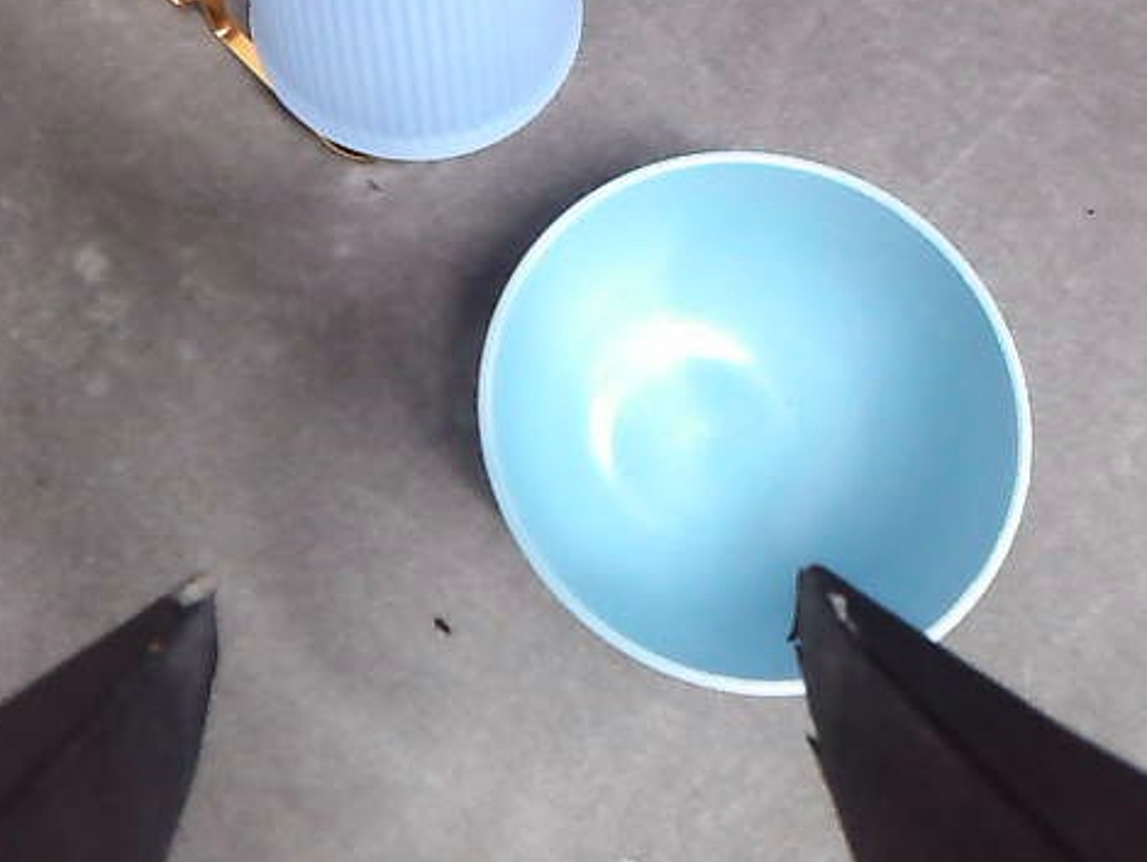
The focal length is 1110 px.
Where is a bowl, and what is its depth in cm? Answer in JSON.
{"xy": [762, 416], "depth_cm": 30.1}
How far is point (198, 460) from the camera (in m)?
0.300
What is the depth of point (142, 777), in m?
0.102
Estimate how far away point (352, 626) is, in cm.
28.9
